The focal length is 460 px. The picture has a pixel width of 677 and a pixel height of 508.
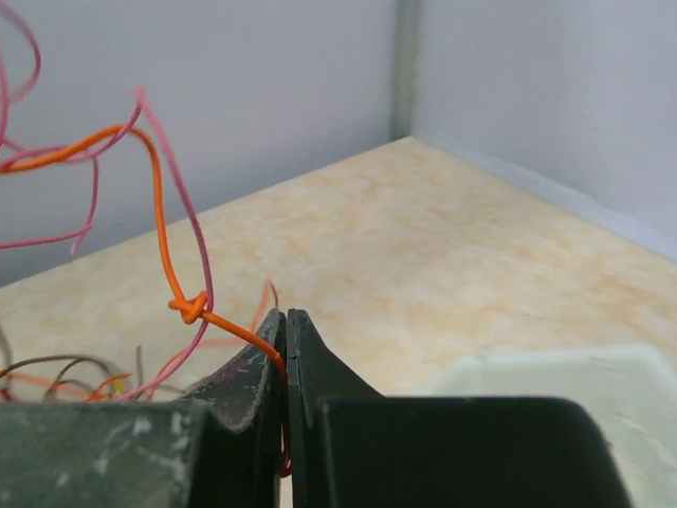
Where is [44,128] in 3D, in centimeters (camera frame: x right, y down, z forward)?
(-35.3, -15.1, 51.9)

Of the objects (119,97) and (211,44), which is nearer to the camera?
(119,97)

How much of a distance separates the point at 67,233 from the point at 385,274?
0.430 meters

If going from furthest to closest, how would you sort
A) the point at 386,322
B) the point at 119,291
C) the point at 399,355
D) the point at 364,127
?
the point at 364,127
the point at 119,291
the point at 386,322
the point at 399,355

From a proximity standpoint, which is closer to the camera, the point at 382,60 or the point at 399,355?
the point at 399,355

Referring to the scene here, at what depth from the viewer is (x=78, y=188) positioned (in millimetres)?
574

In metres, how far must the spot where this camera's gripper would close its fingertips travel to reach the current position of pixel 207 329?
0.348

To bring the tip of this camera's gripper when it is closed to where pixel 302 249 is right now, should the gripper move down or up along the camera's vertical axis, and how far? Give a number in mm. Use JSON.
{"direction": "up", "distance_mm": 27}

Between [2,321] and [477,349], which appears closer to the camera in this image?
[477,349]

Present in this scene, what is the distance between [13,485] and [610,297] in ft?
1.838

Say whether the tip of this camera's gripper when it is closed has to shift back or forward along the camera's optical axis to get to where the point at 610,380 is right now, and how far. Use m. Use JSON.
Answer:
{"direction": "forward", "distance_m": 0.201}

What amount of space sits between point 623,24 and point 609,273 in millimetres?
273

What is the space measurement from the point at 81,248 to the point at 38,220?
0.066 meters

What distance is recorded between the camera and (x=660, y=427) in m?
0.327

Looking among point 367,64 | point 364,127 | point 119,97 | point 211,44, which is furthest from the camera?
point 364,127

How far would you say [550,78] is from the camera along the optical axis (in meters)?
0.613

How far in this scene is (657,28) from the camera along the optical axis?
50.2 centimetres

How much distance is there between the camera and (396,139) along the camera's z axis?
2.830ft

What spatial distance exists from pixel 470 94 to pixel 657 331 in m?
0.428

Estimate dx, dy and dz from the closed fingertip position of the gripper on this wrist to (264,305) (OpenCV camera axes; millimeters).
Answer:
(-65, 35, 348)

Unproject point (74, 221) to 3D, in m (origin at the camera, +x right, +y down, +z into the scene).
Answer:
(-0.358, -0.044, 0.590)

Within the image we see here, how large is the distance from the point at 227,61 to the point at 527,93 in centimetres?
41.3

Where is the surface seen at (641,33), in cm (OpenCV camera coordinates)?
(32.4, -23.7, 51.6)

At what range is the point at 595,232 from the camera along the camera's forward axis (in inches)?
23.14

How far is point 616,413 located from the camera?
35.5cm

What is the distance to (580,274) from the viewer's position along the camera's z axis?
52.7 centimetres

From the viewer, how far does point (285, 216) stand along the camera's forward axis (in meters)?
0.631
